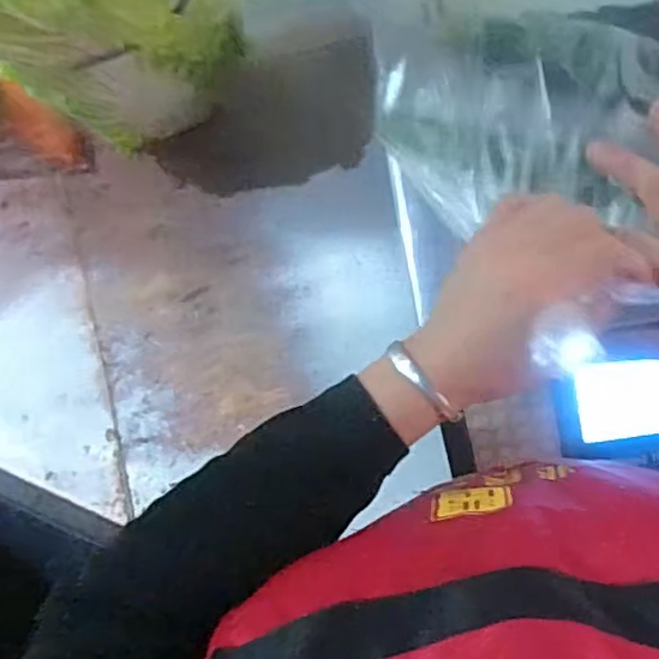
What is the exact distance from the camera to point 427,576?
0.29 metres

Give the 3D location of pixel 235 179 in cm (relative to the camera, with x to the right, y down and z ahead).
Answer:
(-7.3, -13.1, 73.7)

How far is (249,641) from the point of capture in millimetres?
292

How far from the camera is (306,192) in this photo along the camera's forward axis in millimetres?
716

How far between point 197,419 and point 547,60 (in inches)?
18.04

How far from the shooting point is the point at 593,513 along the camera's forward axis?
31.5 cm

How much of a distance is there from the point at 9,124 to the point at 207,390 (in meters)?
0.27

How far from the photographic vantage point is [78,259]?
2.516 feet

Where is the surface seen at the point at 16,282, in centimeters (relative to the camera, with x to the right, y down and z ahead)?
(-27.7, -3.2, 78.5)

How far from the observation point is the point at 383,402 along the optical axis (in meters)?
0.38

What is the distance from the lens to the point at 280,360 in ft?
2.32

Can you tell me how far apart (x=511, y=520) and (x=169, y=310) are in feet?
1.58

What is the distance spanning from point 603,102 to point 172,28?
0.961 feet

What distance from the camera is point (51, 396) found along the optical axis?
762 mm

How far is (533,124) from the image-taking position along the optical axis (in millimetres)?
432

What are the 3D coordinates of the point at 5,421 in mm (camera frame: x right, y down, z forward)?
(-293, 99, 777)
